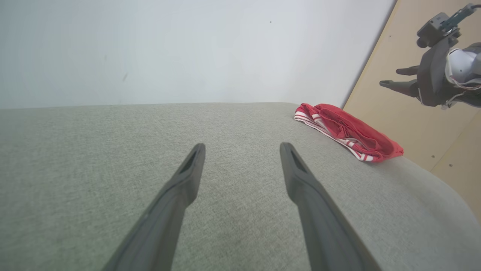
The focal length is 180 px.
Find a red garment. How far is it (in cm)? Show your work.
Position in the image: (368, 143)
Endpoints: (301, 104), (390, 158)
Span in the image = √((390 - 301)² + (158 - 104)²) = 104 px
Physical span ≈ 18.2 cm
Distance = focal length × physical span / span in the image = 180 × 18.2 / 104 = 31.5 cm
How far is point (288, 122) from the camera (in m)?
0.353
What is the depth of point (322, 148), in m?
0.279
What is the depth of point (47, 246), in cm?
8.3
